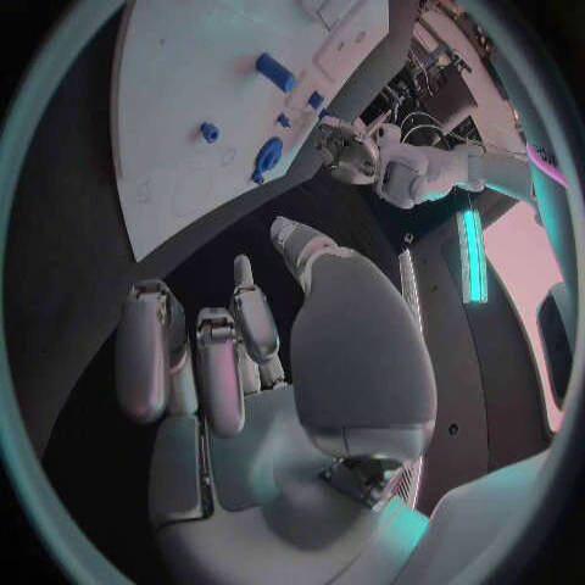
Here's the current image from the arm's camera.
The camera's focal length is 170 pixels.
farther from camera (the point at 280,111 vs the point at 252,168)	point at 252,168
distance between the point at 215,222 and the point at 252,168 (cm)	11.6
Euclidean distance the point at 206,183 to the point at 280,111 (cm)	13.6
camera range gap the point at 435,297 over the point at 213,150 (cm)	147.1
